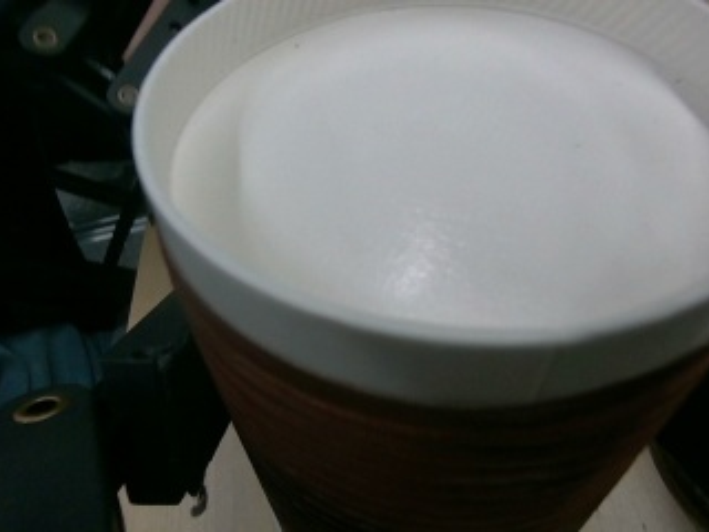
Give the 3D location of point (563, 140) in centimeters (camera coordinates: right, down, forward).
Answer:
(3.4, -2.0, 7.6)

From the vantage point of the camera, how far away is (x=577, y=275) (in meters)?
0.064

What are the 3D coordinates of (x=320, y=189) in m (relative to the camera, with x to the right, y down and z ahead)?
(-0.005, -0.012, 0.074)

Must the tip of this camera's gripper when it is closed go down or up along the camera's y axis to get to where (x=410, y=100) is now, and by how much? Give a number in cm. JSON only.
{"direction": "up", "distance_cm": 3.5}

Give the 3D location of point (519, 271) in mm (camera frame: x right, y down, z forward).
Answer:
(23, 1, 65)

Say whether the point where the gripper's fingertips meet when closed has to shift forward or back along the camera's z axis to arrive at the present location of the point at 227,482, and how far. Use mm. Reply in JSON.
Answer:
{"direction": "forward", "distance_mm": 102}

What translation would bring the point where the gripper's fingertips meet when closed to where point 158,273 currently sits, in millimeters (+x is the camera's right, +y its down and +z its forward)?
(-137, -2, 193)

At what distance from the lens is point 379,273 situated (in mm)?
66

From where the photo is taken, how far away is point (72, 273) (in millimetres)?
319

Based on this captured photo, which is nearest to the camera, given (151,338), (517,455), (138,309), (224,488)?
(517,455)

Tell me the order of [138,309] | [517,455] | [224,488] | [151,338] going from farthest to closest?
[138,309], [224,488], [151,338], [517,455]

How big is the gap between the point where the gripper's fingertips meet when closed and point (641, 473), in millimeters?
140

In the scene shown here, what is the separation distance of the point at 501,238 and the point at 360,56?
4.6 cm

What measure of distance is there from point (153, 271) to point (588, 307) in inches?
11.40

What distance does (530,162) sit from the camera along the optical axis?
0.074m

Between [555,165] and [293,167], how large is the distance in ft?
0.135

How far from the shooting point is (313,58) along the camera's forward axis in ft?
0.294

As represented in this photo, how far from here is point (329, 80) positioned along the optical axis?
0.283 feet

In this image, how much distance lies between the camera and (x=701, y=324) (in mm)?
45

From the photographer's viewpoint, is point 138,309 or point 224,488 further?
point 138,309

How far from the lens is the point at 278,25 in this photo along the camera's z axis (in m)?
0.091

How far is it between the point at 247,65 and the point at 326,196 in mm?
34

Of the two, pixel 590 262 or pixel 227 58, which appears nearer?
pixel 590 262

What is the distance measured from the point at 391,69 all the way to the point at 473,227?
3.7 cm

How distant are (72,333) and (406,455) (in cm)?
31.4

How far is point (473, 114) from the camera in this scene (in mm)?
80

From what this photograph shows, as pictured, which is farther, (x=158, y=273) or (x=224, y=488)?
(x=158, y=273)
